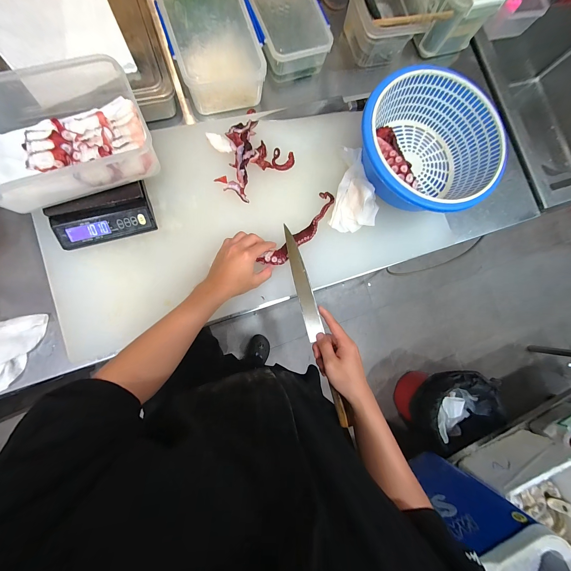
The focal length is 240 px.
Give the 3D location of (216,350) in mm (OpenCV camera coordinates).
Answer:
(-298, 279, 1038)

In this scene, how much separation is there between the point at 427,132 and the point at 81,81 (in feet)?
2.212

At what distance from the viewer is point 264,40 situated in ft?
1.597

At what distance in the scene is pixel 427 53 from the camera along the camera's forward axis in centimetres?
60.4

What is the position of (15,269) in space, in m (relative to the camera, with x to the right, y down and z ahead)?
(-0.488, -0.029, 0.435)

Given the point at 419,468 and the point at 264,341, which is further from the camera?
the point at 264,341

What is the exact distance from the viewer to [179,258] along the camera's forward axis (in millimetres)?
462

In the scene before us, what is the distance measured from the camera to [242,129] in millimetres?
489

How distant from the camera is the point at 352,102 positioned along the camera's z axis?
53.1 cm

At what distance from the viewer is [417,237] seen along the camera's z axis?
0.540 meters

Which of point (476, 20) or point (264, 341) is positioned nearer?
point (476, 20)

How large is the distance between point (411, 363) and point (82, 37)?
171.3 cm

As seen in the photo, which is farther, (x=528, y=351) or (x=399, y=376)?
(x=528, y=351)

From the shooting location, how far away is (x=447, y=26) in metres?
0.541

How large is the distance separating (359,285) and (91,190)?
4.146ft

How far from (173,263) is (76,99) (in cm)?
31.3

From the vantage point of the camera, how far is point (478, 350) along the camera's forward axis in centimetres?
146.2

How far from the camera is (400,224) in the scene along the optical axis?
536 mm

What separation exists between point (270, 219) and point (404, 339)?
1.333 meters

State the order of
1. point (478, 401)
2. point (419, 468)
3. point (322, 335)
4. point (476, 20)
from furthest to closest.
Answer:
1. point (478, 401)
2. point (419, 468)
3. point (476, 20)
4. point (322, 335)

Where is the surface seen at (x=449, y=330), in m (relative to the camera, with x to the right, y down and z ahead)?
(1.002, 0.278, 1.468)

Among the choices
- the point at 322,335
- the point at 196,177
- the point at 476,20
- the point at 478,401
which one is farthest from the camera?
the point at 478,401

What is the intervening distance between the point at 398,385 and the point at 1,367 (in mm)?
1576
